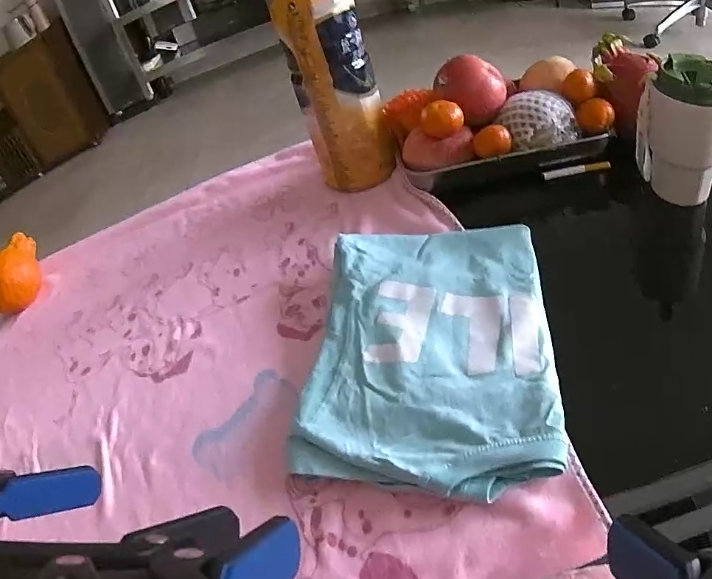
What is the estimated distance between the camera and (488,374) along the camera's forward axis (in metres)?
0.398

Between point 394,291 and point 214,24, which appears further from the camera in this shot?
point 214,24

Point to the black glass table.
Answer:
(666, 296)

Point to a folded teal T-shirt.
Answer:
(438, 355)

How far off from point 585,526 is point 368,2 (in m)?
2.348

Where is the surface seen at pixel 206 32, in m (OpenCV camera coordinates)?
(-0.682, -1.135, 2.159)

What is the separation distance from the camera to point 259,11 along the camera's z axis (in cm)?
211.8

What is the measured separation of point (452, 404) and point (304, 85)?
1.163 ft

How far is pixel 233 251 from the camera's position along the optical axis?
0.618m

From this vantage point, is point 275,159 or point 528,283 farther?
point 275,159

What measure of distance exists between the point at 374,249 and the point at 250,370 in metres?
0.156

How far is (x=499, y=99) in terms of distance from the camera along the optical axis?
0.546 meters

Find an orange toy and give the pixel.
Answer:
[12, 278]

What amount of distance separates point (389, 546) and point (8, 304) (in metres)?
0.647

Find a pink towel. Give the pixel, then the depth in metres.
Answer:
(150, 355), 0.541 metres

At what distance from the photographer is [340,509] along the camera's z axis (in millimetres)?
364

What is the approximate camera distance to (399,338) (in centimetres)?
43.8

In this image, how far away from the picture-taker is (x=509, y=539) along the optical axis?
0.311m

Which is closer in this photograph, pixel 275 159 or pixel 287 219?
pixel 287 219

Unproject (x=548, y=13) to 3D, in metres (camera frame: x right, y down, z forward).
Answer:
(0.704, -1.150, 1.928)

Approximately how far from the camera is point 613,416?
1.160 feet
